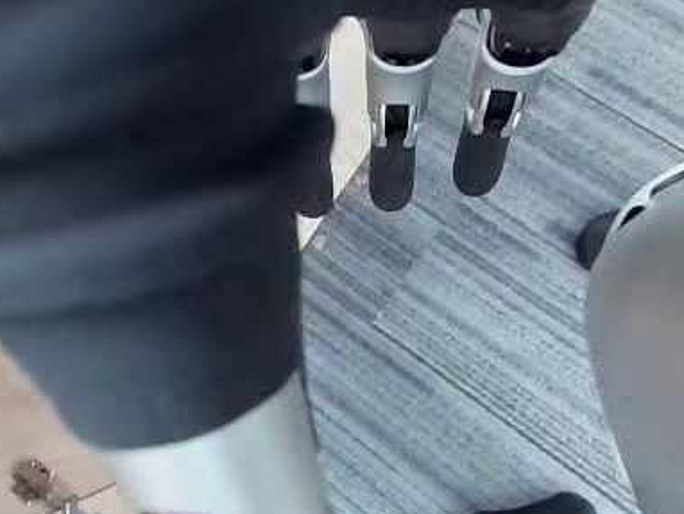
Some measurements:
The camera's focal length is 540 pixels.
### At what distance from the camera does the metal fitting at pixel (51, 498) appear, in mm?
475 millimetres.

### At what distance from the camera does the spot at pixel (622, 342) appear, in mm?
118 millimetres.

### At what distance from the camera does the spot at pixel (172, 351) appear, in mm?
50 millimetres.

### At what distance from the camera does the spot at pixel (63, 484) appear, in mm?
502 millimetres.

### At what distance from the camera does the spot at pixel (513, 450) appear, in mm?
545 millimetres.

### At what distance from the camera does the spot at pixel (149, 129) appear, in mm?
43 millimetres.

